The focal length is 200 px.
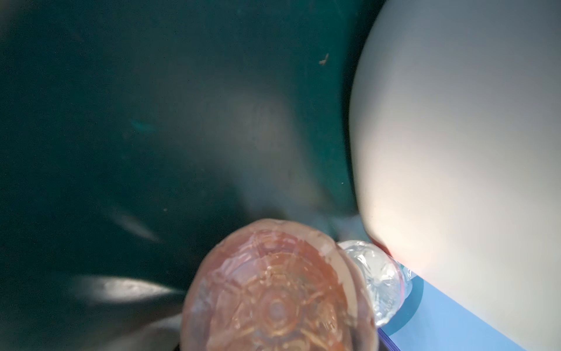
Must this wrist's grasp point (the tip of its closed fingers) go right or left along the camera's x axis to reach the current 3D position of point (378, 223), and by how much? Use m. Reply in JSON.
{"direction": "right", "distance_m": 0.064}

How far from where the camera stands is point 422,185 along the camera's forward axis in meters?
0.077

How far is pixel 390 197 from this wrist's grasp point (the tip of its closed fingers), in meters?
0.073

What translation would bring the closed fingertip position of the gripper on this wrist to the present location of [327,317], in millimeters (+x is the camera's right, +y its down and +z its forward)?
(16, -14, -34)

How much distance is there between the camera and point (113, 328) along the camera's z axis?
2.68 inches

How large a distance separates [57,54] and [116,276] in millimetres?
55

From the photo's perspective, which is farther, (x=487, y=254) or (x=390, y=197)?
(x=390, y=197)

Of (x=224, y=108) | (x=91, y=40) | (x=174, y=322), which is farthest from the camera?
(x=174, y=322)

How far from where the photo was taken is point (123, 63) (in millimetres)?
43

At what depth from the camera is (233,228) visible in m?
0.086

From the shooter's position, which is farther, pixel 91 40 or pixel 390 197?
pixel 390 197

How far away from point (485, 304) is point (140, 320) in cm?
15.7

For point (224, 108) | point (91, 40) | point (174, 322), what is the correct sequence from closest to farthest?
1. point (91, 40)
2. point (224, 108)
3. point (174, 322)

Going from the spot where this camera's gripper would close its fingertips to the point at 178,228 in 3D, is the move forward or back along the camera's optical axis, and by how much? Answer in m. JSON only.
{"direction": "back", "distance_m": 0.025}

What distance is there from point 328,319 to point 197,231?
53 millimetres

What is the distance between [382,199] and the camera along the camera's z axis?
10.1cm

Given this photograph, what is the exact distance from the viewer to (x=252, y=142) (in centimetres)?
7.4

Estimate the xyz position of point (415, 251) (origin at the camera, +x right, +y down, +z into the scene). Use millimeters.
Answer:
(79, 33, 112)

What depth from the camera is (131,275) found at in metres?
0.064

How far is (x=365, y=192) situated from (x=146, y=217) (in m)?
0.103

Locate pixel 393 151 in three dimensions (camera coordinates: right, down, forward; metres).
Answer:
(0.047, -0.014, 0.079)

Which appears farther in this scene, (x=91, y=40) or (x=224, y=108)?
(x=224, y=108)

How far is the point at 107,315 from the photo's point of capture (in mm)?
65

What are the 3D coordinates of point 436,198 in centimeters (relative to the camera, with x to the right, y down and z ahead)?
(6.1, 0.3, 7.5)

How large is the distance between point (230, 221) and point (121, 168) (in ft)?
0.139

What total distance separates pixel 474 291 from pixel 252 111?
0.430 ft

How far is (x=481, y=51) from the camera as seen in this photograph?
56 mm
